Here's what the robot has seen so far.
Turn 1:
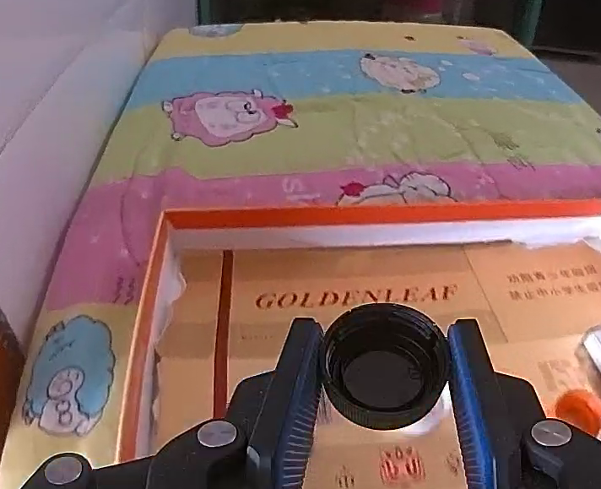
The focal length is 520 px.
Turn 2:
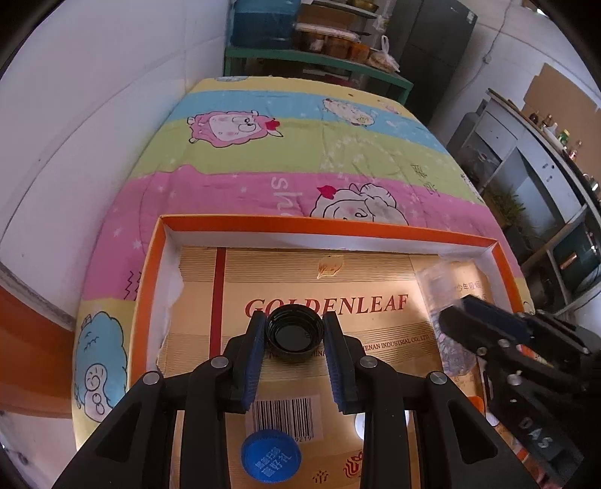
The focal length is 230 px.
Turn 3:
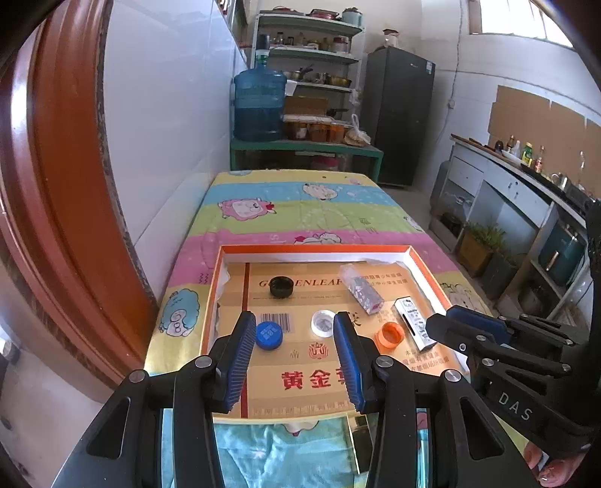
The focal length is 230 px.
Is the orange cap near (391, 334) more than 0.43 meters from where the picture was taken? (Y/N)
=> N
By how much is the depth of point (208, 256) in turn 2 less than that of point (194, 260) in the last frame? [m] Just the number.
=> 0.187
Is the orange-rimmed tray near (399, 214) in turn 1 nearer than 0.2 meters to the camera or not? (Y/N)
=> N
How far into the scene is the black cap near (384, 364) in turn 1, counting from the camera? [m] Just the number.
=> 0.122
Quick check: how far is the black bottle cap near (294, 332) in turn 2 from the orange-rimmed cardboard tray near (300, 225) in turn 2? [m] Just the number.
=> 0.064
